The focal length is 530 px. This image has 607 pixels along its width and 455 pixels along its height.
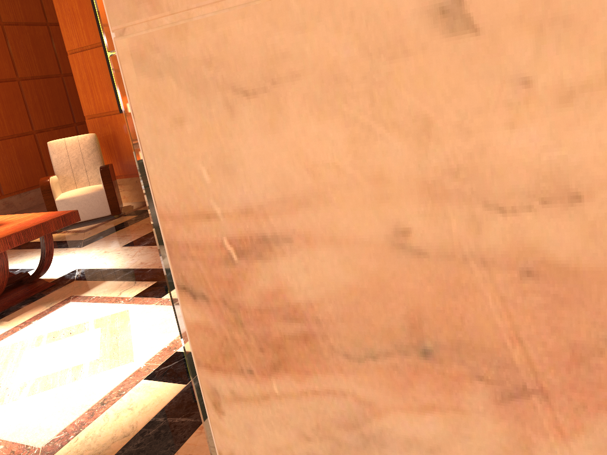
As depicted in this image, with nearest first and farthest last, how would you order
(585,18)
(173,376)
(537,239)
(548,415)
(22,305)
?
(585,18)
(537,239)
(548,415)
(173,376)
(22,305)

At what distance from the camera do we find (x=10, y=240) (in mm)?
3287

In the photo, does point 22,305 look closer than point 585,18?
No

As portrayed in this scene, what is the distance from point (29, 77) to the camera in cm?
802

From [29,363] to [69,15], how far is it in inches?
194

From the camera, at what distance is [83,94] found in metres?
6.54

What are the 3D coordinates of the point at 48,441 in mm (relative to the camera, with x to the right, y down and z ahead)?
(-974, 898, 2009)

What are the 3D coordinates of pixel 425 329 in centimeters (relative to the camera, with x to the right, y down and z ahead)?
(6, 6, 25)

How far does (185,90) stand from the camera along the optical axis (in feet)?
0.87

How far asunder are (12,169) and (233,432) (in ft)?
27.9

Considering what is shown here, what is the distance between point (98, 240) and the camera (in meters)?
5.06

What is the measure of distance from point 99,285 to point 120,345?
3.68ft

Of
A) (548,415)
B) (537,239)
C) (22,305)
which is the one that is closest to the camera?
(537,239)

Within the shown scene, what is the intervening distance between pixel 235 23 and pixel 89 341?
2.93 meters

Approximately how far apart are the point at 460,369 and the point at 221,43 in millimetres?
190

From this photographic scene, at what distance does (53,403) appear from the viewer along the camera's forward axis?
227cm

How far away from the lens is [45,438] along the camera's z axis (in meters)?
2.03

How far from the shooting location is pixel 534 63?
20 cm

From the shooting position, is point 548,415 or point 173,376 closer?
point 548,415

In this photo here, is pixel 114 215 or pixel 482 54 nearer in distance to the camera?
pixel 482 54

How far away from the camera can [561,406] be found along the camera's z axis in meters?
0.23

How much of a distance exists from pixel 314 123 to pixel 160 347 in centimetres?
258

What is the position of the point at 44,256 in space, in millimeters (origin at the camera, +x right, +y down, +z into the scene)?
(-1837, 352, 3720)
